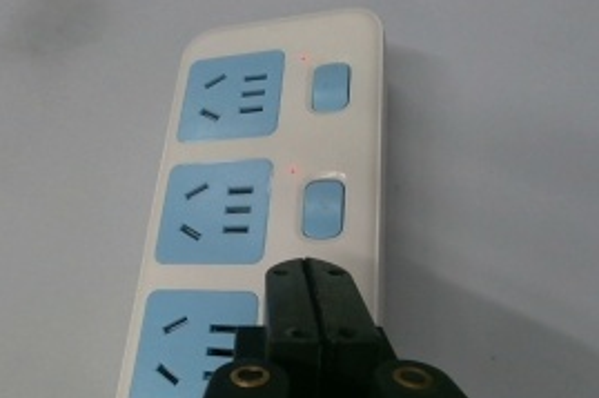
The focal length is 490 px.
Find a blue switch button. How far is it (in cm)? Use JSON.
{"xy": [323, 196], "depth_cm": 13.7}
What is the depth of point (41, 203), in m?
0.205
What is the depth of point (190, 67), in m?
0.169
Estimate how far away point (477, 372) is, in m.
0.138
